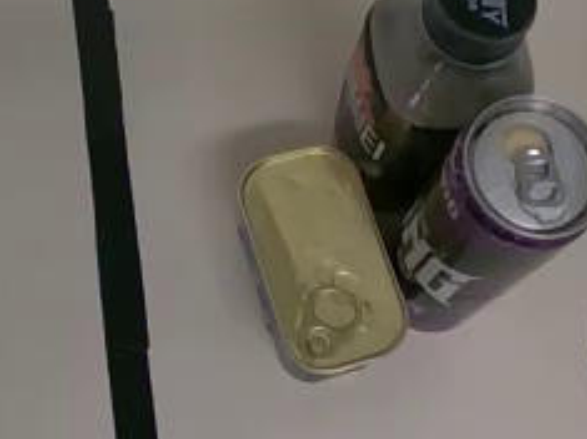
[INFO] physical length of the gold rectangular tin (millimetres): 102
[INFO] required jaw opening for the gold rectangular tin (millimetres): 57
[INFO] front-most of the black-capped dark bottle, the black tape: black-capped dark bottle
